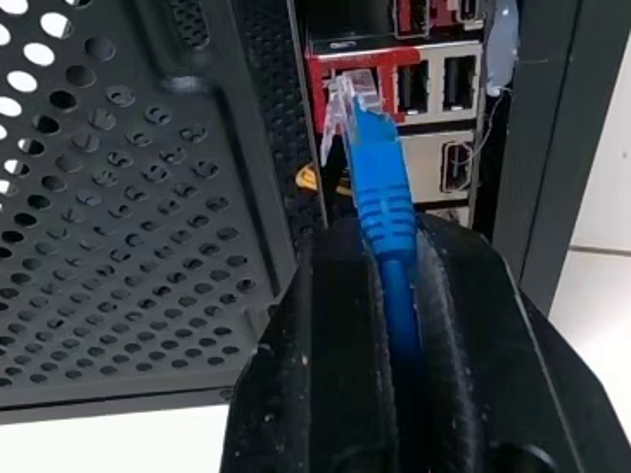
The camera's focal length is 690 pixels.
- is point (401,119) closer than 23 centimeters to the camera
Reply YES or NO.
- YES
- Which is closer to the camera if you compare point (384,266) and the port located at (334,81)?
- Point (384,266), by the look of it.
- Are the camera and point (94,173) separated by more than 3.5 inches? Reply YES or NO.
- YES
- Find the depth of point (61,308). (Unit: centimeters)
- It's roughly 17.5 centimeters from the lens.
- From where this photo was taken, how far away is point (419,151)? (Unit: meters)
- I'd say 0.138 meters.
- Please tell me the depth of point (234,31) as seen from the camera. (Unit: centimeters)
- Around 11.4 centimeters.
